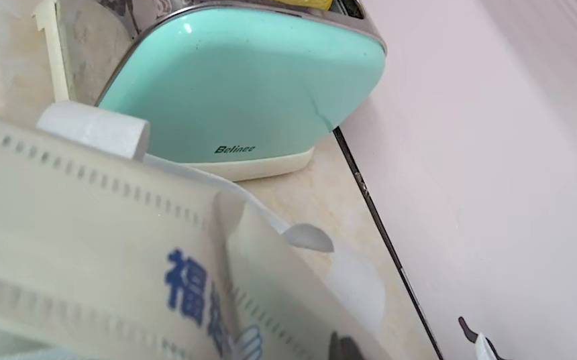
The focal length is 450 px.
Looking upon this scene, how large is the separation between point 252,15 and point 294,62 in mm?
51

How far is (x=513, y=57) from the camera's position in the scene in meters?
0.478

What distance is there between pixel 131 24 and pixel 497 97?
15.62 inches

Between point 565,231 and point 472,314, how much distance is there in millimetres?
136

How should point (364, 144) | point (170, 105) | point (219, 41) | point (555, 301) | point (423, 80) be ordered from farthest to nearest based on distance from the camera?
point (364, 144)
point (423, 80)
point (555, 301)
point (170, 105)
point (219, 41)

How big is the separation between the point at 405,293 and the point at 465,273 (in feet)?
0.240

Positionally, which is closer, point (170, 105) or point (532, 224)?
point (170, 105)

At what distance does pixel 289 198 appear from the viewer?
1.623ft

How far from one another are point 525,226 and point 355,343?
1.519 feet

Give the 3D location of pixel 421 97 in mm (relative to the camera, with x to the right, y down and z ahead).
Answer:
(164, -99, 557)

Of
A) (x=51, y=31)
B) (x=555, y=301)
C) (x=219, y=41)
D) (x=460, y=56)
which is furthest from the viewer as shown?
(x=460, y=56)

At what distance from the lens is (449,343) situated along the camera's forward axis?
1.848 ft

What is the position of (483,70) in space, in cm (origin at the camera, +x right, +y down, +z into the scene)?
(21.9, -11.8, 50.2)

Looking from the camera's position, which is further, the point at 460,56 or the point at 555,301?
the point at 460,56

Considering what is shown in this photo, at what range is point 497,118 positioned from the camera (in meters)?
0.499

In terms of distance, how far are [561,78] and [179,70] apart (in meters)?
0.385

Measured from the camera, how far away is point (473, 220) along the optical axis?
20.91 inches

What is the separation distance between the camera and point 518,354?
1.686 ft

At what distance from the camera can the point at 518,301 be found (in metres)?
0.508

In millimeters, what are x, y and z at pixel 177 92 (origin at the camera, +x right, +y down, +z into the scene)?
(-75, -56, 297)

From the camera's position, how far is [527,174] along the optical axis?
1.593ft

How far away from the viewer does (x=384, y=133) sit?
59.8 centimetres

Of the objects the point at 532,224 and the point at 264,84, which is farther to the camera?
the point at 532,224
